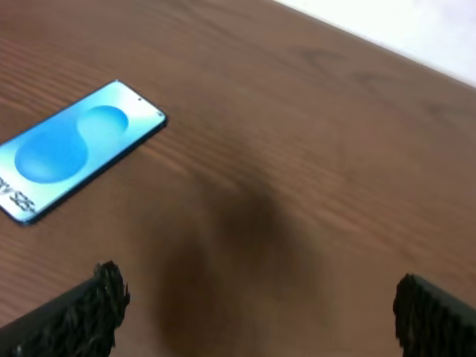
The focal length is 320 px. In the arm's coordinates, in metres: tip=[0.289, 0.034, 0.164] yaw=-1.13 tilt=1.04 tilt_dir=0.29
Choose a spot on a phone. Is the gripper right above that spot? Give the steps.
Phone: at (41, 167)
Where the gripper would land: (199, 347)
Error right in the image: about -0.150 m
Error up in the image: about 0.130 m
Image right, in the arm's axes = (cos(yaw), sin(yaw)) = (cos(-1.13), sin(-1.13)) = (0.427, -0.904)
Image up, in the arm's axes = (-sin(yaw), cos(yaw)) = (0.904, 0.427)
Move = error right * image right + error up * image up = -0.150 * (0.427, -0.904) + 0.130 * (0.904, 0.427) = (0.053, 0.191) m
Target = tip + move = (0.289, 0.034) + (0.053, 0.191) = (0.342, 0.225) m
Length of the move = sqrt(0.053^2 + 0.191^2) = 0.198 m
Lined up (within 0.02 m)? 0.198 >= 0.02, so no
